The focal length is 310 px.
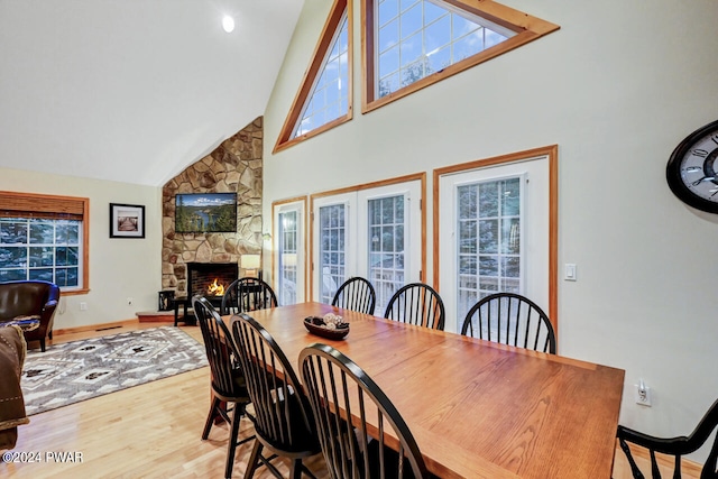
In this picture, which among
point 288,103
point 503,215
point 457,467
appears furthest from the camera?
point 288,103

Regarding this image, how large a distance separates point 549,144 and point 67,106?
5276 mm

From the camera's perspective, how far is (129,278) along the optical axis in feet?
16.5

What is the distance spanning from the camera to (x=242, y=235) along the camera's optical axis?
5602 millimetres

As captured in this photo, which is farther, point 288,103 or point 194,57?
point 288,103

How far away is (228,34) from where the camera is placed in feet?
13.9

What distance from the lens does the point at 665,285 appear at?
193cm

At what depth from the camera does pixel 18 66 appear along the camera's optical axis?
3.21 meters

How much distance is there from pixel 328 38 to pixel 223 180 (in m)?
2.93

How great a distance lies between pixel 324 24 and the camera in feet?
14.2

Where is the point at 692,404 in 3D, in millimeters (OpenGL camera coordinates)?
(2009, -993, -1848)

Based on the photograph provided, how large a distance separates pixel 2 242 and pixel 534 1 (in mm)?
6721

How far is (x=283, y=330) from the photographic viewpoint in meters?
1.94

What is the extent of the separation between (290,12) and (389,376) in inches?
212

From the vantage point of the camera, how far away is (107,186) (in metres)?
4.82

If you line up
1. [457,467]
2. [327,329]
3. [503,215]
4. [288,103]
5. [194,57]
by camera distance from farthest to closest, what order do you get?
1. [288,103]
2. [194,57]
3. [503,215]
4. [327,329]
5. [457,467]

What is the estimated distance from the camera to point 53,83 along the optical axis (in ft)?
11.4

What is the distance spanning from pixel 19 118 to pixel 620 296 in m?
6.24

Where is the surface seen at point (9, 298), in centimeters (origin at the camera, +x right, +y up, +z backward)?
(-429, -73, -377)

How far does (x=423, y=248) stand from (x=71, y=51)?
14.2 ft

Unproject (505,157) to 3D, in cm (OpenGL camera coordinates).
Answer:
(121, 68, -254)

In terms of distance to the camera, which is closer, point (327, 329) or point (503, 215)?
point (327, 329)

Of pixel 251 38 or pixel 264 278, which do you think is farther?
pixel 264 278
